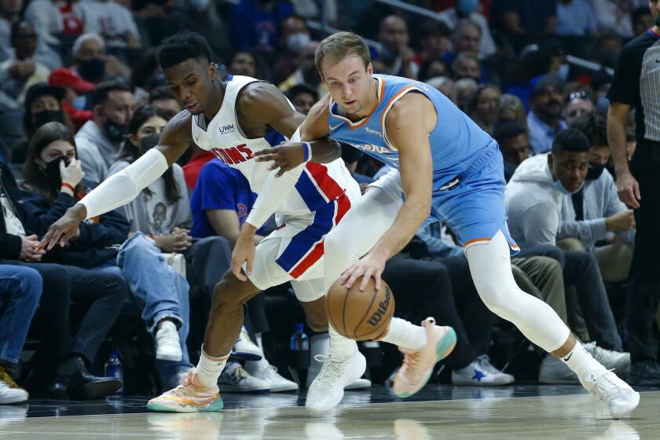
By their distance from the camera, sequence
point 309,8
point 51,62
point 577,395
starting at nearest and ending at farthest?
1. point 577,395
2. point 51,62
3. point 309,8

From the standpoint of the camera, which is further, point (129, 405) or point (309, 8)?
point (309, 8)

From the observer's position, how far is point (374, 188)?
8.96 metres

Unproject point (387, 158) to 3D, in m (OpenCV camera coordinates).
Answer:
(0.25, -0.26, 8.93)

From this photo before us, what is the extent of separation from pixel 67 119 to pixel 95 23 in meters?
6.77

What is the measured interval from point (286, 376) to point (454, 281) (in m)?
1.28

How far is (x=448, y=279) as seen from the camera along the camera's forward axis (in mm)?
13223

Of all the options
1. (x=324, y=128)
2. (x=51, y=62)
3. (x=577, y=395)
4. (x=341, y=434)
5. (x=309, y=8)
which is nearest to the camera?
(x=341, y=434)

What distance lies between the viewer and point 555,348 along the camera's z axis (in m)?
8.65

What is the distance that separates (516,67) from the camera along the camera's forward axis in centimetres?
2298

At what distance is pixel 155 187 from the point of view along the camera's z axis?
13192 millimetres

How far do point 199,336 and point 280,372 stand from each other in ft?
2.93

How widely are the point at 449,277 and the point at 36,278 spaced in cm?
354

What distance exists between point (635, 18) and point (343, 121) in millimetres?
18266

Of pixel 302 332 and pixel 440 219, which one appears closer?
pixel 440 219

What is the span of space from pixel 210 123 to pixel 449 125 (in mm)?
1520

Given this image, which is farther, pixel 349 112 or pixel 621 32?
pixel 621 32

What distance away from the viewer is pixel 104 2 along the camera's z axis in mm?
21856

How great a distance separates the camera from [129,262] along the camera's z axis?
12.0 metres

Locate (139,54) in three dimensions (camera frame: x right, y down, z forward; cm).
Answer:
(-195, -169, 2131)

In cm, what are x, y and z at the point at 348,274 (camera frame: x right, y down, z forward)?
(7, 20, 747)

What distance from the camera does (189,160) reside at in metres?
15.1

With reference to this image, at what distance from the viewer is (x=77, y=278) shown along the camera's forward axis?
38.3 feet
